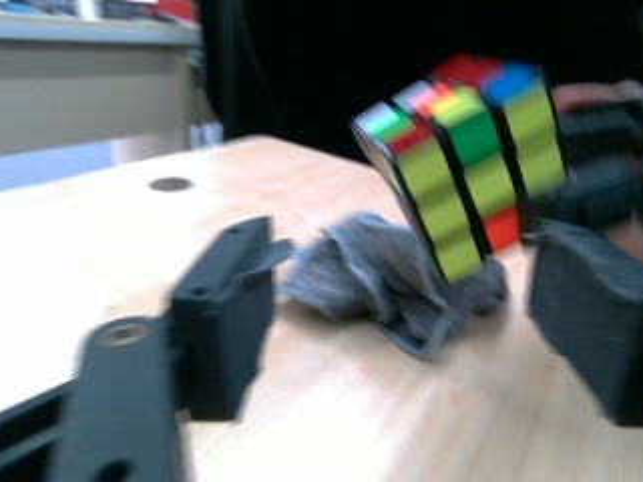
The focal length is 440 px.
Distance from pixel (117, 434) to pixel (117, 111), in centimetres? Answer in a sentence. The direct distance between pixel (117, 111) and pixel (117, 434) works out to 182.2 cm.
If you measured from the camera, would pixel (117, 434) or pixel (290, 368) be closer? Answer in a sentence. Weighing pixel (117, 434) against pixel (290, 368) for camera distance, the nearer is pixel (117, 434).
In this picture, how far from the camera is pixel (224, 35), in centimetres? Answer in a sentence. Pixel (224, 35) has a depth from the camera of 143.3 cm.
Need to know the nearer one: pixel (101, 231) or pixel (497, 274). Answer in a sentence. From the camera's viewpoint, the closer of pixel (101, 231) and pixel (497, 274) is pixel (497, 274).
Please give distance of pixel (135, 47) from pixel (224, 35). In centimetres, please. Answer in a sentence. A straight line from pixel (135, 47) to pixel (224, 35) would be 40.2 cm long.
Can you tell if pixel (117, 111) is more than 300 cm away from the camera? no
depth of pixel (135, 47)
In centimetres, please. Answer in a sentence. Relative to the camera, pixel (135, 47) sits at a depth of 162.3 cm.
